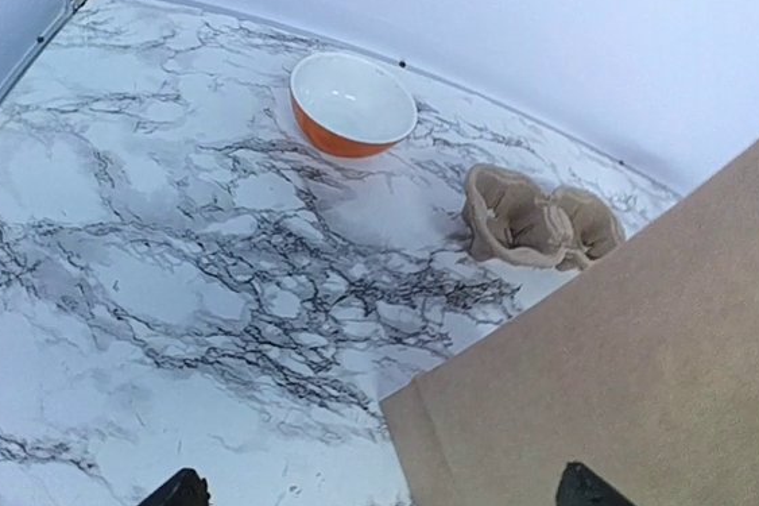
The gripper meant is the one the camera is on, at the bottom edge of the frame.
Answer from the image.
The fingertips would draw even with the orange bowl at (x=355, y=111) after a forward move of 376 millimeters.
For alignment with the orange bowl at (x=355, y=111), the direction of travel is left.
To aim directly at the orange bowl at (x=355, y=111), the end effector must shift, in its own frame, up.
